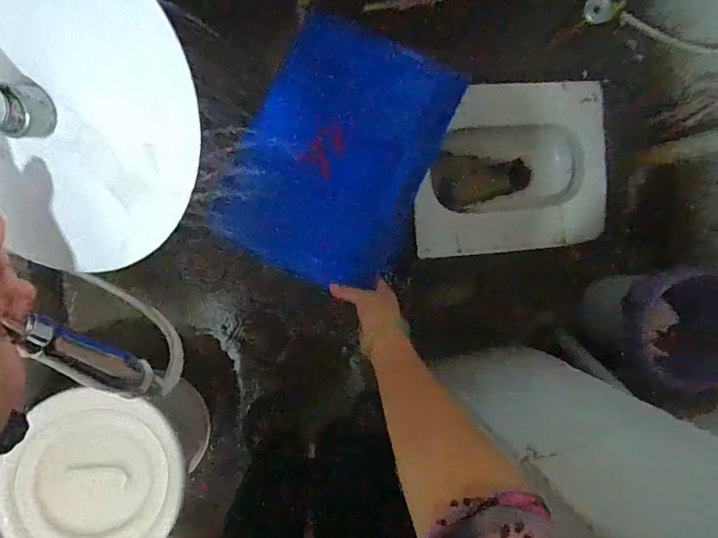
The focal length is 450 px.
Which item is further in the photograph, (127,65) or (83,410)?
(83,410)

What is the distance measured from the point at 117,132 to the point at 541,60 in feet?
3.682

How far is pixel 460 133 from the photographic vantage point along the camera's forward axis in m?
1.213

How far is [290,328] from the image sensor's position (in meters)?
0.965

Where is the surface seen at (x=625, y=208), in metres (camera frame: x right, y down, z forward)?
(0.692, -0.156, 1.167)

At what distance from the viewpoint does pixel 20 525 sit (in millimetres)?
747

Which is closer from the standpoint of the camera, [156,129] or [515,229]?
[156,129]

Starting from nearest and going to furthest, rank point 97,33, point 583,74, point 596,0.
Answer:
point 97,33 < point 596,0 < point 583,74

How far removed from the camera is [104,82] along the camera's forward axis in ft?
0.818

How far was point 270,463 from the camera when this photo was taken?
81.1 centimetres

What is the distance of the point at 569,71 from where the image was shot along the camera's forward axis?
1130 millimetres

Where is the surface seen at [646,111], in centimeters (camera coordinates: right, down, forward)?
(71.1, -39.1, 111.4)

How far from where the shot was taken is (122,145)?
0.848 feet

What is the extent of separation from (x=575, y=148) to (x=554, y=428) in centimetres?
72.5

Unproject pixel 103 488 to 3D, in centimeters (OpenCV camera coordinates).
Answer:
(-42.9, 36.9, 76.1)

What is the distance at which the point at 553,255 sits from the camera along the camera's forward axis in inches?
41.36

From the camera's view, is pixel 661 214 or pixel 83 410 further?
pixel 661 214

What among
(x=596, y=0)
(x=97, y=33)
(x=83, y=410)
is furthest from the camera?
(x=596, y=0)

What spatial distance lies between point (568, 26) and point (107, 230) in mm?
1149

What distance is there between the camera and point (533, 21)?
1.050 meters

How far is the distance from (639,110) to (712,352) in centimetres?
64.2

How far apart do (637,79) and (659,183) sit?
268 millimetres

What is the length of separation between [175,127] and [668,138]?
1.179 meters
